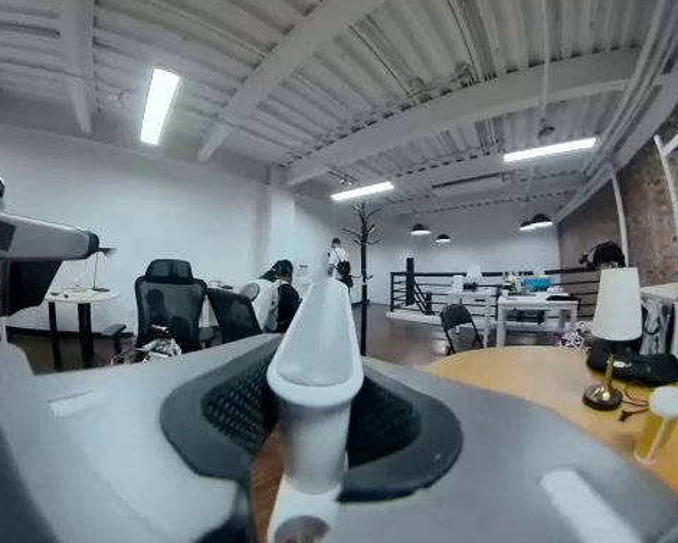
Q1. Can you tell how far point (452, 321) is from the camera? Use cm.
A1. 173.3 cm from the camera.

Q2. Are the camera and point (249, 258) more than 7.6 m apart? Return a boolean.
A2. False

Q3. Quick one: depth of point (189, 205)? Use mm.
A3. Roughly 2635 mm from the viewpoint.

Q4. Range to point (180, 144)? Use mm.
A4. It's roughly 2331 mm from the lens.

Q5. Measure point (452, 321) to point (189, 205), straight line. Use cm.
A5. Close to 351.5 cm.

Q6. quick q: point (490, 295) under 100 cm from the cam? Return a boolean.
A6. False

